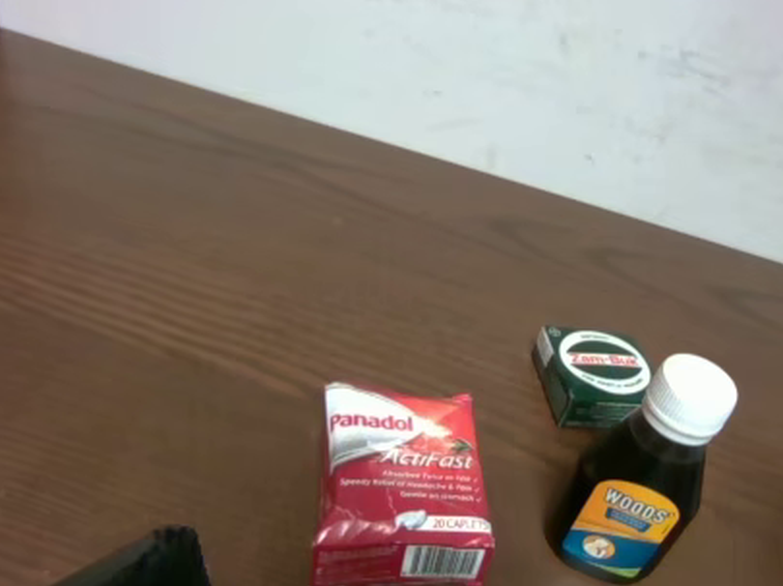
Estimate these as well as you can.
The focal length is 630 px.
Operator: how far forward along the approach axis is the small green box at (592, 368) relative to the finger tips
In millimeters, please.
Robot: The small green box at (592, 368): 243mm.
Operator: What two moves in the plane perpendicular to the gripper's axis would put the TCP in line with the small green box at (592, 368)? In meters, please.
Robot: Go 0.060m right and 0.104m down.
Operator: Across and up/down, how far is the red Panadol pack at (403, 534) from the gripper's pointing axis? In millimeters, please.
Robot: The gripper should go 32mm left and 102mm down.
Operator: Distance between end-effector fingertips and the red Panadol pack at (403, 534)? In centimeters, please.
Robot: Approximately 15.2cm.
